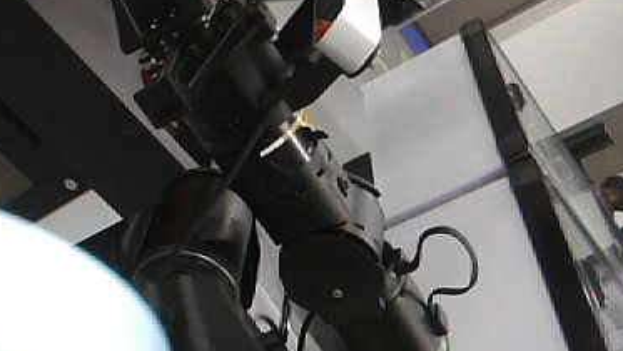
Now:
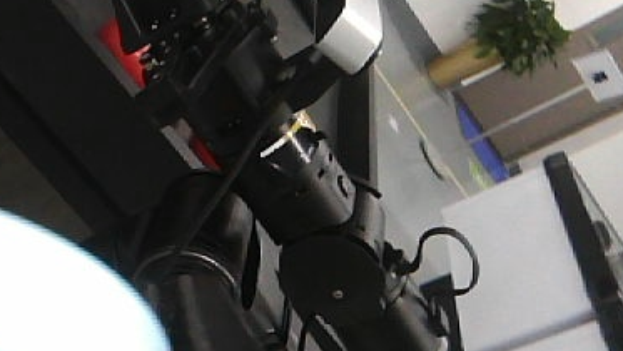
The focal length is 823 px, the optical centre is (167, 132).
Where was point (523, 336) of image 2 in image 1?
[436, 198]
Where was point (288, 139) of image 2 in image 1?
moved
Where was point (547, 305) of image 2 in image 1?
[458, 166]
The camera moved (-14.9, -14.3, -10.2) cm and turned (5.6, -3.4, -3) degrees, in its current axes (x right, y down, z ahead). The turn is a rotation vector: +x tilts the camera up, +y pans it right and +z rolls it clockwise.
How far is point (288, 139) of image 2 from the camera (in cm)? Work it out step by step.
In image 1: it moved, so can't triangulate
Depth by eye ≈ 44.0 cm
